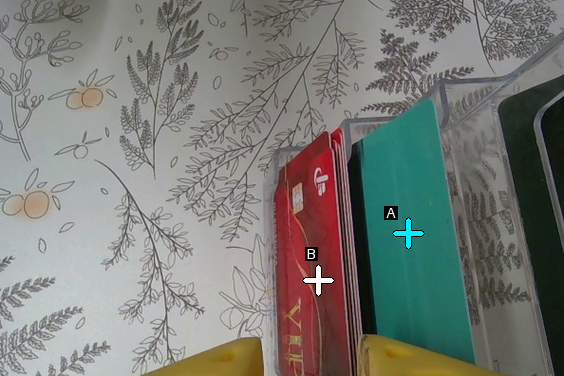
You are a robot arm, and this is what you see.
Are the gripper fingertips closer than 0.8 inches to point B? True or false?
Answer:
False
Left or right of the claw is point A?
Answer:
right
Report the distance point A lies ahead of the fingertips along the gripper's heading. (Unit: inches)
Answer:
1
